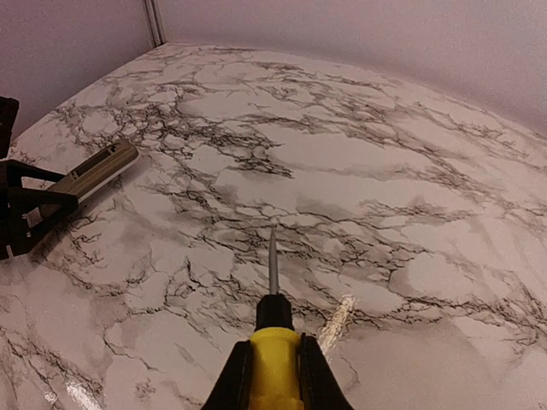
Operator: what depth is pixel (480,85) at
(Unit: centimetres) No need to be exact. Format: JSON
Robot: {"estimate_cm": 39}
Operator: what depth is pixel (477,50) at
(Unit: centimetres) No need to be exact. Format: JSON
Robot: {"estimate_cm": 36}
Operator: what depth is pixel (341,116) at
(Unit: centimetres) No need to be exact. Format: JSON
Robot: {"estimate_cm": 38}
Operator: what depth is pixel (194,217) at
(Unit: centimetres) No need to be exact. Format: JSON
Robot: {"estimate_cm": 27}
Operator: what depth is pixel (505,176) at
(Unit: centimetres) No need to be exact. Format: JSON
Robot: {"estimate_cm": 29}
